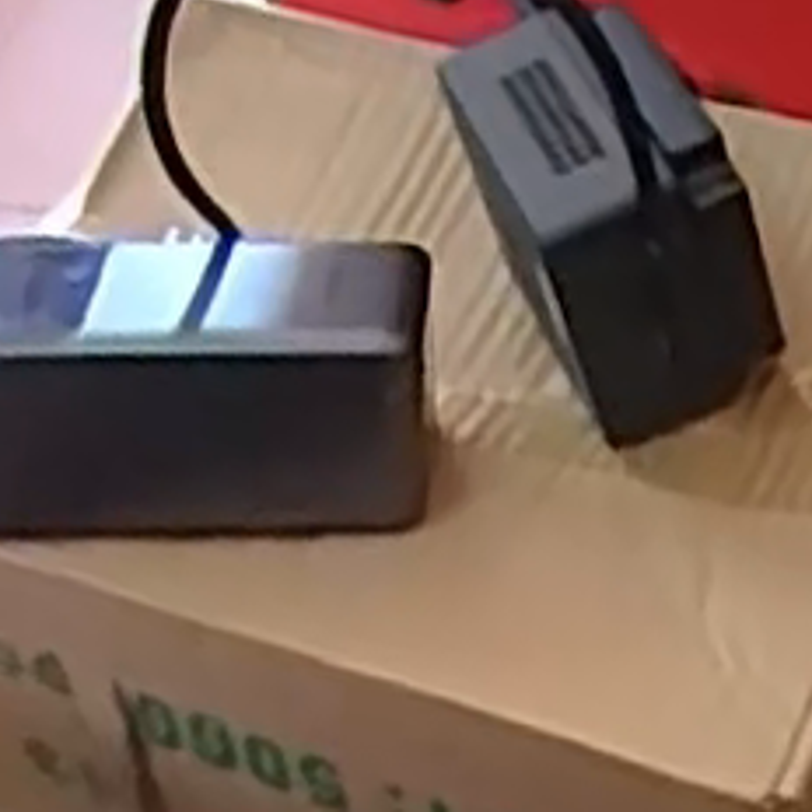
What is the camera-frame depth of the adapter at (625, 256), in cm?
53.3
